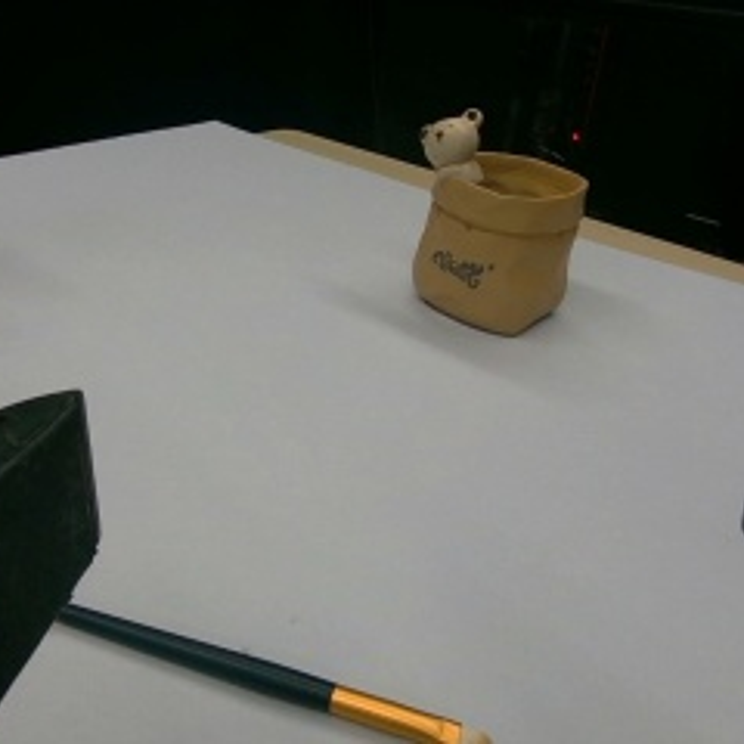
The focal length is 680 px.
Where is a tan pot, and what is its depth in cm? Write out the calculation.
Location: (500, 221)
Opposite edges: (427, 223), (568, 260)
Span in the image = sqrt((568 - 427)**2 + (260 - 223)**2) = 146 px
True span ~ 7.6 cm
Distance = focal length * true span / span in the image = 680 * 7.6 / 146 = 35.4 cm
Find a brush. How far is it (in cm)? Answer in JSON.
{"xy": [314, 692], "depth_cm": 18.3}
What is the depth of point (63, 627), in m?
0.205
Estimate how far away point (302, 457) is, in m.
0.275
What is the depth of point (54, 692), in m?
0.187
